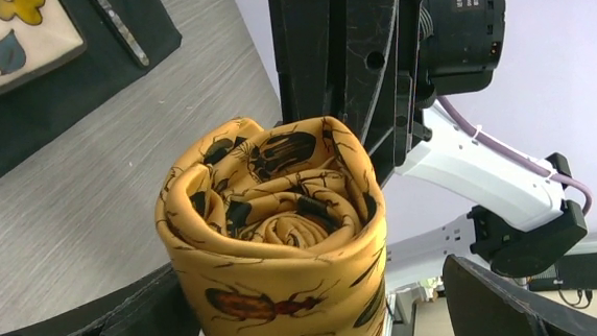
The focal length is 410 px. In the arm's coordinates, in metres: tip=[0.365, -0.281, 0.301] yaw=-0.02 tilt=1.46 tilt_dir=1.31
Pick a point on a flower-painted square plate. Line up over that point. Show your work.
Flower-painted square plate: pixel (40, 38)
Going straight down, the gripper lands: left of the image
Error right in the image: about -0.006 m, ignoring height (the point only appears right of the landing spot because of the viewpoint)
Error up in the image: about 0.217 m
Image right, in the arm's axes = (cos(yaw), sin(yaw)) = (cos(-0.02), sin(-0.02)) = (1.000, -0.020)
Image up, in the arm's axes = (-sin(yaw), cos(yaw)) = (0.020, 1.000)
Move = error right * image right + error up * image up = -0.006 * (1.000, -0.020) + 0.217 * (0.020, 1.000) = (-0.002, 0.217) m
New position = tip + move = (0.365, -0.281) + (-0.002, 0.217) = (0.363, -0.064) m
Distance to move = sqrt((-0.002)^2 + 0.217^2) = 0.217 m
Already lined up (within 0.02 m)? 0.217 >= 0.02, so no
